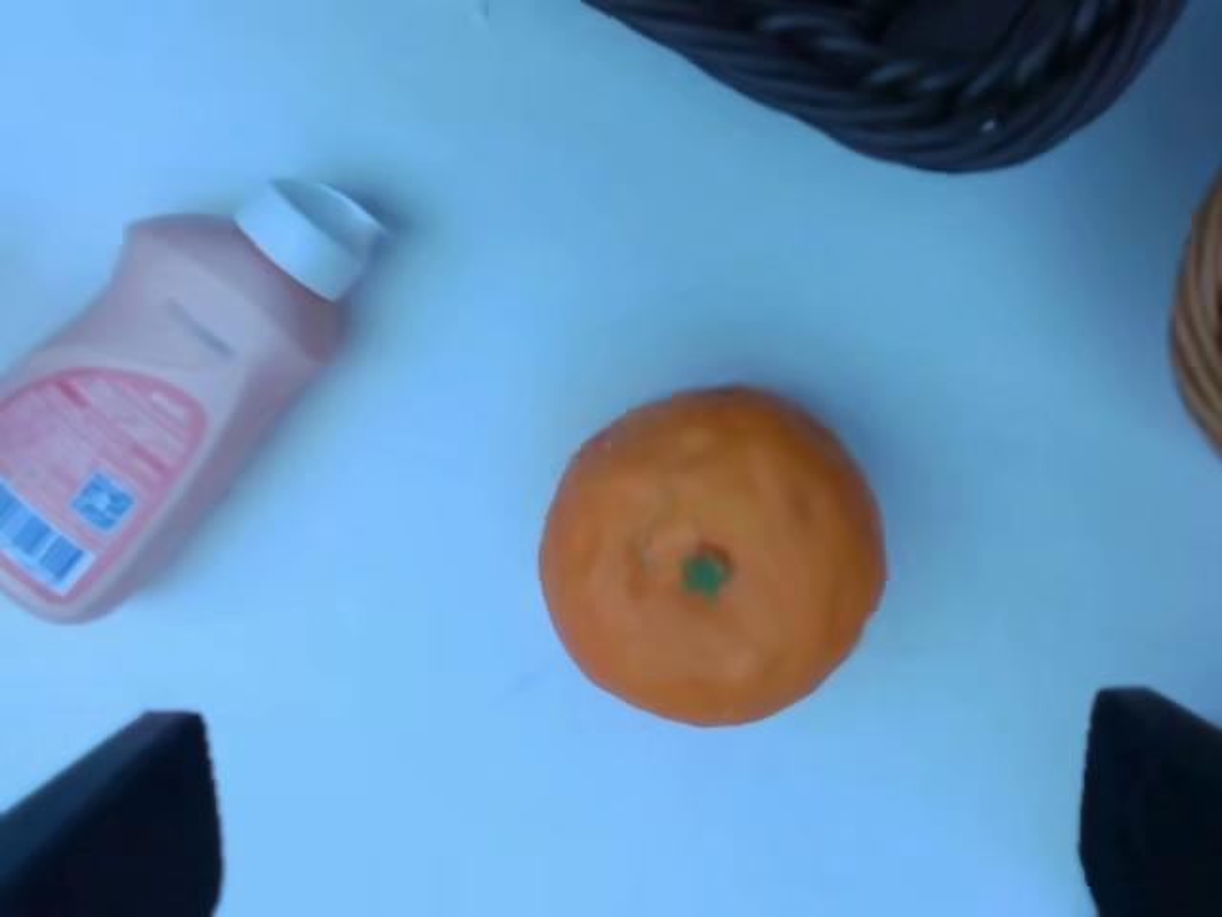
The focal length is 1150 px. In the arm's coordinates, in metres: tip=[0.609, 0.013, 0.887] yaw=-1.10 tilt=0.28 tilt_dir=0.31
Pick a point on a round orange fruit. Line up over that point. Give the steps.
Round orange fruit: at (711, 554)
Where the gripper would land: (606, 561)
Offset right in the picture ~ 0.020 m
Offset up in the picture ~ 0.001 m
Picture right, in the arm's axes = (cos(yaw), sin(yaw)) = (cos(-1.10), sin(-1.10)) = (0.454, -0.891)
Picture up, in the arm's axes = (-sin(yaw), cos(yaw)) = (0.891, 0.454)
Move = offset right * picture right + offset up * picture up = 0.020 * (0.454, -0.891) + 0.001 * (0.891, 0.454) = (0.010, -0.017) m
Target = tip + move = (0.609, 0.013) + (0.010, -0.017) = (0.619, -0.004) m
Length of the move = sqrt(0.010**2 + (-0.017)**2) = 0.01972 m
Already lined up (within 0.02 m)? 0.01972 < 0.02, so yes
